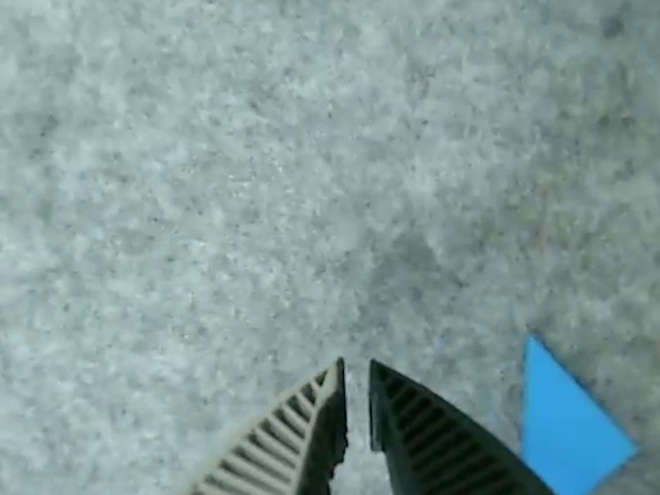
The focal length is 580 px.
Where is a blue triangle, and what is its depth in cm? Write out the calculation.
Pixel: (576, 445)
Opposite edges: (522, 450), (585, 392)
Size in the image = √((585 − 522)² + (450 − 392)²) = 86 px
Physical size ≈ 2.0 cm
Depth = focal length × physical size / size in the image = 580 × 2.0 / 86 = 13.5 cm
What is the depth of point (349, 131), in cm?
13.1
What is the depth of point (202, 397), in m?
0.14
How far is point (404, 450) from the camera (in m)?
0.10
